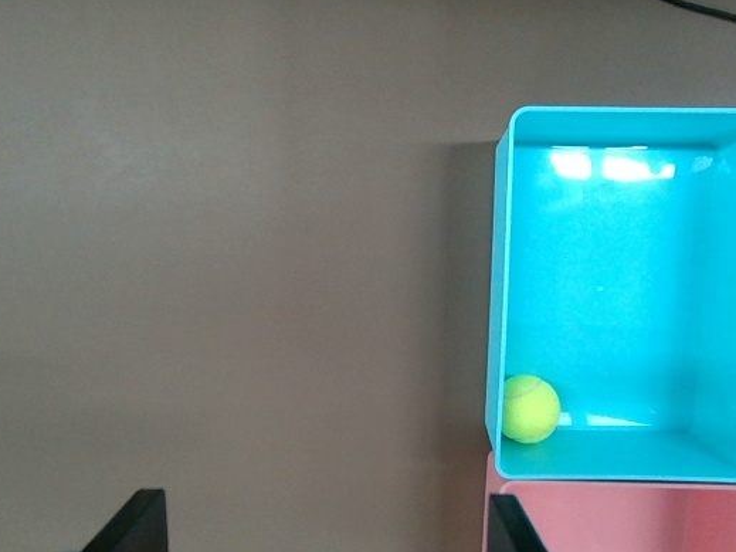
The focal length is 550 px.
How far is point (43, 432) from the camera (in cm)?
59.8
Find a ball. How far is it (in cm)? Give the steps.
Position in the image: (529, 399)
Edges: (531, 375), (531, 443)
Apparent size = 443 - 375 = 68 px
True size ≈ 6.6 cm
Depth = focal length × true size / apparent size = 550 × 6.6 / 68 = 53.4 cm
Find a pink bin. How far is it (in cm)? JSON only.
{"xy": [665, 538], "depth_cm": 59.9}
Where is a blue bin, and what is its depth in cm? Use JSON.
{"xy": [643, 222], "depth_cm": 55.8}
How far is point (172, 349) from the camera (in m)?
0.584
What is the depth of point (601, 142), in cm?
54.2
